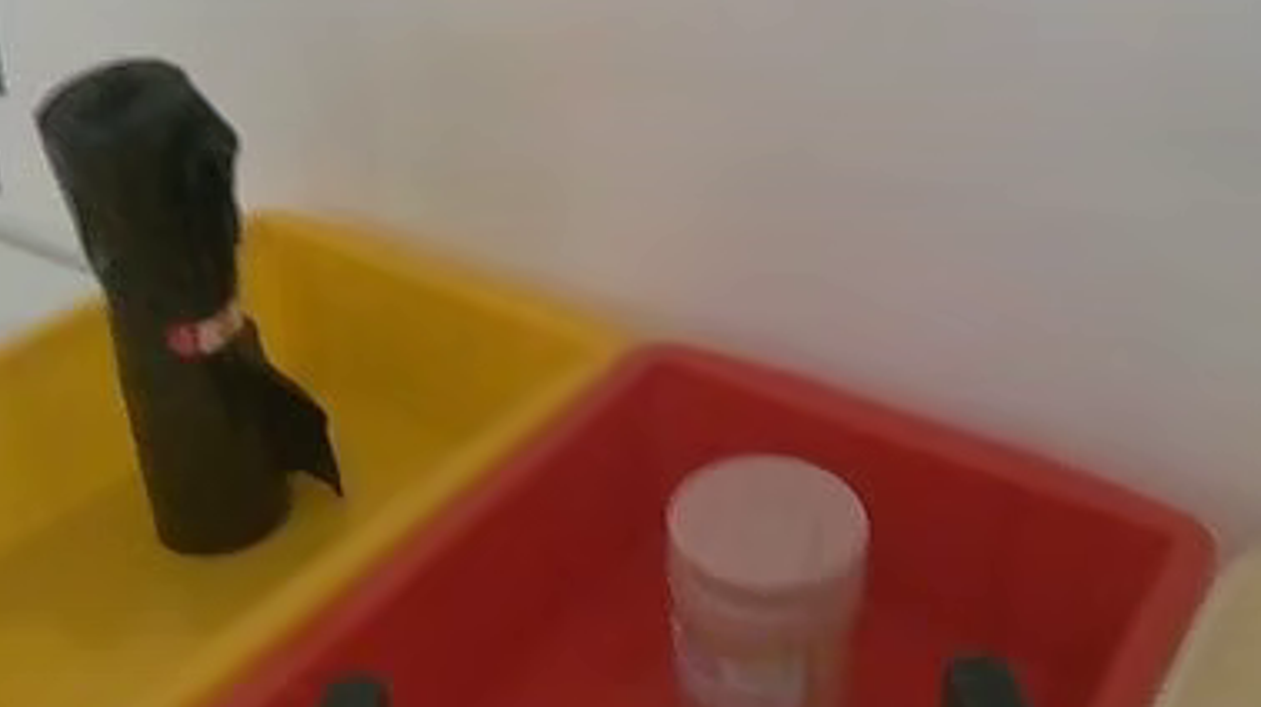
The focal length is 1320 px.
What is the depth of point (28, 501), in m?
0.448
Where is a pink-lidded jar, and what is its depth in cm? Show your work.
Location: (765, 531)
Edge pixels: (672, 620), (855, 620)
Apparent size = 855 - 672 = 183 px
True size: about 4.6 cm
Depth = focal length * true size / apparent size = 1320 * 4.6 / 183 = 33.2 cm
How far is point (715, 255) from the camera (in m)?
0.426
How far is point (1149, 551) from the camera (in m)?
0.345
